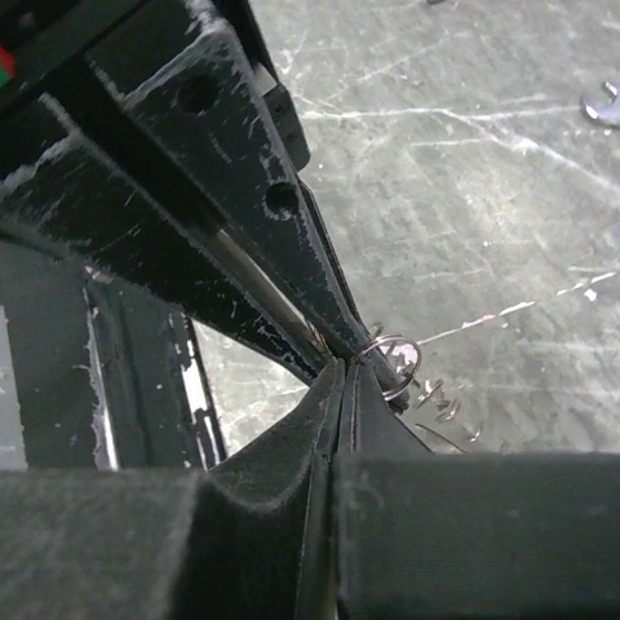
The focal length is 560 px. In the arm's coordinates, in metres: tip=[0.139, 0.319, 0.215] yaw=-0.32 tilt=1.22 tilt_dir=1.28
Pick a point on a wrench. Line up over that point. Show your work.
Wrench: pixel (618, 115)
Going straight down, the gripper lands at: (390, 453)
Error right in the image ≈ 0.169 m
Error up in the image ≈ 0.237 m
Image right, in the arm's axes = (cos(yaw), sin(yaw)) = (cos(-0.32), sin(-0.32)) = (0.949, -0.315)
Image up, in the arm's axes = (-sin(yaw), cos(yaw)) = (0.315, 0.949)
Move = error right × image right + error up × image up = 0.169 × (0.949, -0.315) + 0.237 × (0.315, 0.949) = (0.235, 0.172) m
Goal = tip + move = (0.139, 0.319) + (0.235, 0.172) = (0.374, 0.491) m
Distance to move = √(0.235² + 0.172²) = 0.291 m
Lined up before moving (within 0.02 m)? 0.291 ≥ 0.02, so no
